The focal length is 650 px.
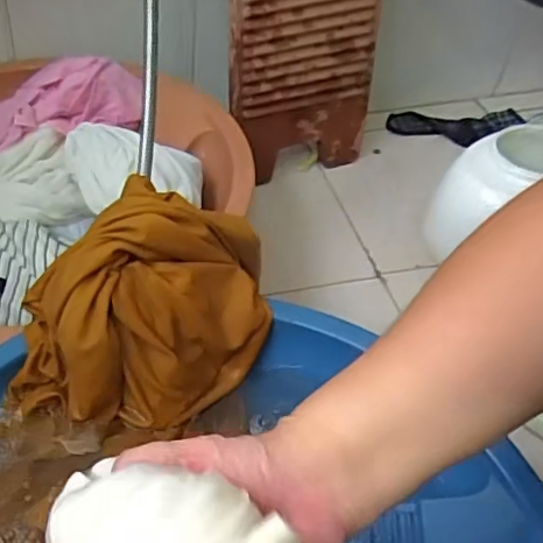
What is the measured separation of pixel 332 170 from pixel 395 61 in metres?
0.288

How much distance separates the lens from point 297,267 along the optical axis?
2.822 ft

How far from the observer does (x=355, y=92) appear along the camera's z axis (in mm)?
960

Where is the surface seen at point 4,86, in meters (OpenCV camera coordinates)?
(-0.366, -0.250, 0.864)

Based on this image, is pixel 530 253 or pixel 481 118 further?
pixel 481 118

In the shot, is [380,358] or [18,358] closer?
[380,358]

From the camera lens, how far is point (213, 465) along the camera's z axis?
0.279 m

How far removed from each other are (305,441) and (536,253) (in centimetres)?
13.5

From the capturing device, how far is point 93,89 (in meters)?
0.768

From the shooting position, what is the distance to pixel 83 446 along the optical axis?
0.506 meters

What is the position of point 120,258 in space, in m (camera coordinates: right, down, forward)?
(-0.124, -0.010, 0.519)

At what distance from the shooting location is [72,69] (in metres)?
0.761

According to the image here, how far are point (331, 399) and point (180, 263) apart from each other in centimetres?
26.1

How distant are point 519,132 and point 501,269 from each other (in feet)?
1.673

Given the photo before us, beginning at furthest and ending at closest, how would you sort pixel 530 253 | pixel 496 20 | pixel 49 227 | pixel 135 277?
pixel 496 20 > pixel 49 227 > pixel 135 277 > pixel 530 253

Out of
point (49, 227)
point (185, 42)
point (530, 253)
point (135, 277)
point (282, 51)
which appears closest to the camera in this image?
point (530, 253)

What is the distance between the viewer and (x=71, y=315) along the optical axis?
50.0 cm

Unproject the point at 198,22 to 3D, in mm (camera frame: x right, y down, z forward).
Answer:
(-115, -356, 986)

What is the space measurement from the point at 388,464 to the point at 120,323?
27.5cm

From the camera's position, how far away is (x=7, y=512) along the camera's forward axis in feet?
1.502

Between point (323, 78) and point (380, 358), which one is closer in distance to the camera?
point (380, 358)

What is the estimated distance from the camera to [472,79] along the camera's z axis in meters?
1.241

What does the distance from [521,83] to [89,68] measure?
2.592 feet
